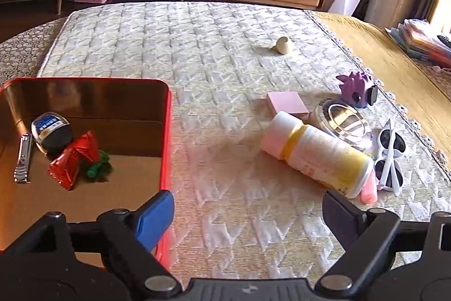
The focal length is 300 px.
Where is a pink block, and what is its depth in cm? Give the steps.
Position in the image: (286, 102)
Edge pixels: (266, 99), (306, 107)
Apparent size = sqrt((306 - 266)**2 + (107 - 99)**2) = 41 px
True size ~ 5.2 cm
Depth = focal length * true size / apparent size = 300 * 5.2 / 41 = 38.0 cm
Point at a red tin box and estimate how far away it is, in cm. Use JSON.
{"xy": [168, 112], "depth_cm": 24.2}
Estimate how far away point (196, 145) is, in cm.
30.7
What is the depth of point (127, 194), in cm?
24.3
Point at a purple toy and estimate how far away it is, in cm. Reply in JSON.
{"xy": [357, 92], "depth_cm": 37.9}
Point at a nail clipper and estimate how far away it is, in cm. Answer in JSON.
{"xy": [25, 158], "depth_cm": 23.0}
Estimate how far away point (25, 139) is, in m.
0.239
